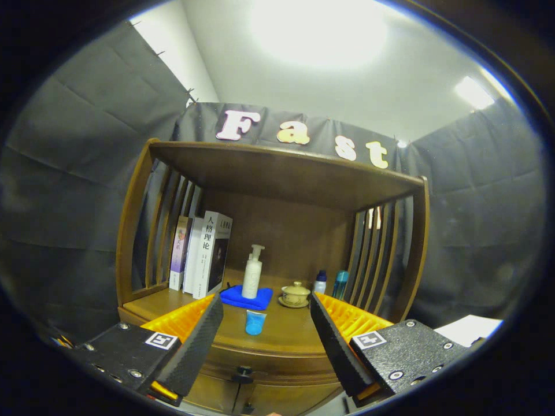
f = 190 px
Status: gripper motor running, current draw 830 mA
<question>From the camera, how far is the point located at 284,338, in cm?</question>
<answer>29.0 centimeters, roughly.</answer>
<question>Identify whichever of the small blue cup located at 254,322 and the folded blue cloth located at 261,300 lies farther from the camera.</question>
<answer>The folded blue cloth is deeper.</answer>
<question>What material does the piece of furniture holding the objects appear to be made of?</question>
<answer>Brown wood</answer>
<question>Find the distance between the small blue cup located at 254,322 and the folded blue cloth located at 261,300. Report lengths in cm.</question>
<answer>I'd say 15.5 centimeters.</answer>
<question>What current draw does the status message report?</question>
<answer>The reported current draw is 830 mA.</answer>
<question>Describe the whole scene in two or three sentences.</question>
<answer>A wide-angle view shows a brown wooden cabinet with books, a white pump bottle on a blue cloth, a lidded cup on a saucer, a small blue item and some bottles. Letters spelling "Fast" are above the cabinet, and dark fabric hangs around it. Two gripper fingers with orange pads reach in from the bottom of the view.</answer>
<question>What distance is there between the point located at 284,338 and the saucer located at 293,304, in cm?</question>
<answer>Just about 17.2 centimeters.</answer>
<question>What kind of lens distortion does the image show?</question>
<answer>Strong fisheye distortion</answer>
